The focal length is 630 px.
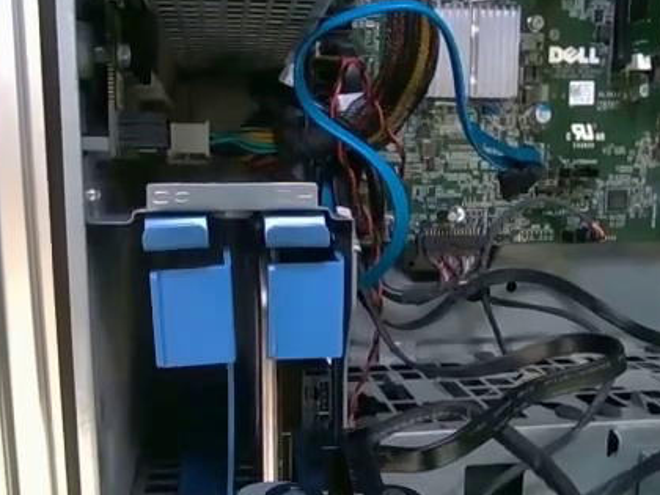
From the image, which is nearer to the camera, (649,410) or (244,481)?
(244,481)

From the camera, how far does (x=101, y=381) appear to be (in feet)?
0.513

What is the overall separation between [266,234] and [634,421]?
18.0 cm

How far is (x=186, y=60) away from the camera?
0.814ft

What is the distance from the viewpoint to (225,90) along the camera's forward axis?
0.923 feet

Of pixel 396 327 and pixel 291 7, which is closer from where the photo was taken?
pixel 291 7

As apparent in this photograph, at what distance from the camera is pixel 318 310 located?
0.540 ft

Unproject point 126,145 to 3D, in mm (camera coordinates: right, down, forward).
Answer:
(-55, -28, 165)

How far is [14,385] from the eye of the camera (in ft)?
0.976

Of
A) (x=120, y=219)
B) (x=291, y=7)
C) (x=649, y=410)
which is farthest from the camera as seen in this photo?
(x=649, y=410)

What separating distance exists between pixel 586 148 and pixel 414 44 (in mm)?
132

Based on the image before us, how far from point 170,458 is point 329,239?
0.145 metres

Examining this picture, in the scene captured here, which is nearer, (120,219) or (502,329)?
(120,219)

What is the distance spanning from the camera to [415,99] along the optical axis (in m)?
0.243

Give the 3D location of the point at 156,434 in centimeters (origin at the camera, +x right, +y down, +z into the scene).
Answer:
(-7.7, 8.3, 26.8)

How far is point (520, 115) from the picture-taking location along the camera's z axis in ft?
1.025

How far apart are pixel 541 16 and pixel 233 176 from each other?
0.178 m

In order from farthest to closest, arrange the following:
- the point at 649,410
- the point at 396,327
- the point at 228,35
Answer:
the point at 396,327 → the point at 649,410 → the point at 228,35

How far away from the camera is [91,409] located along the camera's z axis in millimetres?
146

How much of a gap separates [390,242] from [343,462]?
0.088m

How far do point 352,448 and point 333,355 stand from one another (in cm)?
3.5

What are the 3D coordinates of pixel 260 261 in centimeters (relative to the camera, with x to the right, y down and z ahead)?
(-1.9, 0.4, 17.0)

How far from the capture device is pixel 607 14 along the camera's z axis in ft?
1.031
